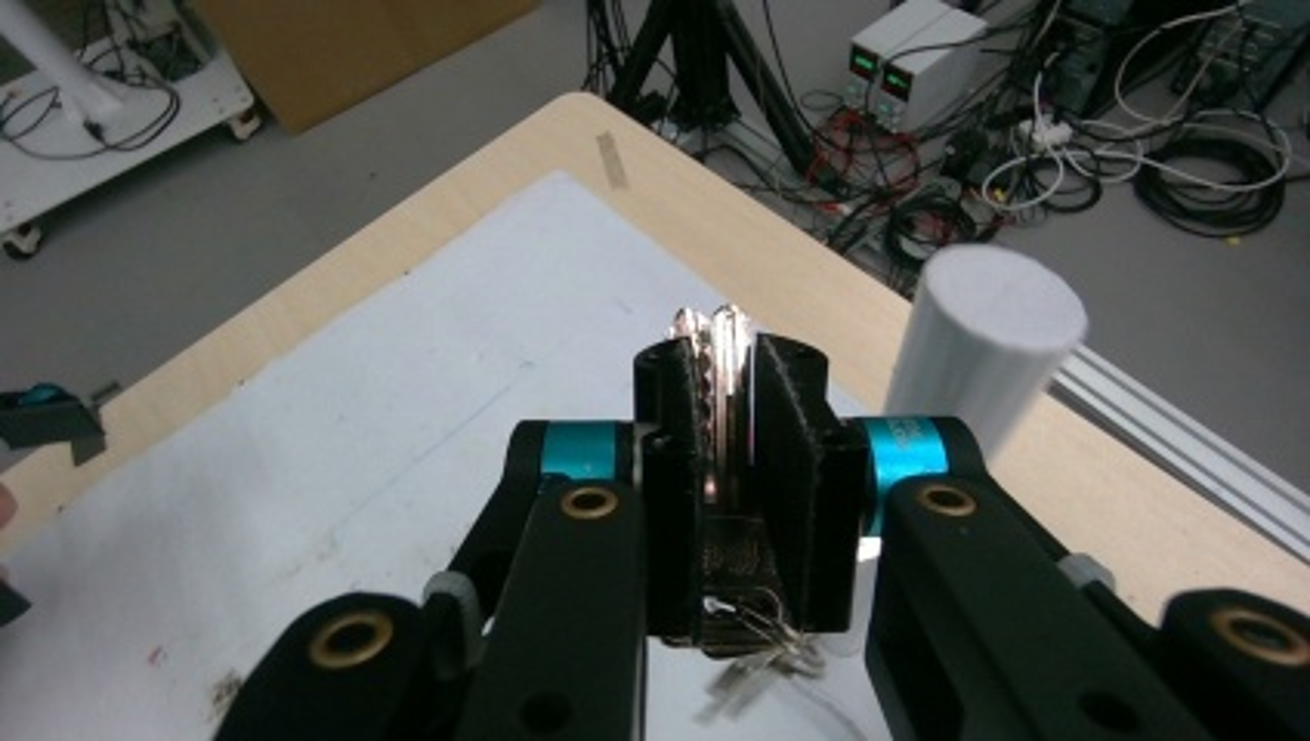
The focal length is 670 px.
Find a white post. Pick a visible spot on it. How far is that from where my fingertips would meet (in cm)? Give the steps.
Where the fingertips would meet: pixel (707, 409), depth ≈ 11.2 cm
White post: pixel (993, 347), depth ≈ 8.0 cm
Ahead = object depth − fingertip depth = 8.0 − 11.2 = -3.2 cm
Right of the fingertips ≈ 3.2 cm
Down from the fingertips ≈ -0.9 cm
Distance = √(ahead² + right² + down²) = √((-3.2)² + 3.2² + (-0.9)²) = 4.6 cm
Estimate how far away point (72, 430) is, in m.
0.321
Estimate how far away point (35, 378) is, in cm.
137.5
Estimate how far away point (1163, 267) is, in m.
1.123
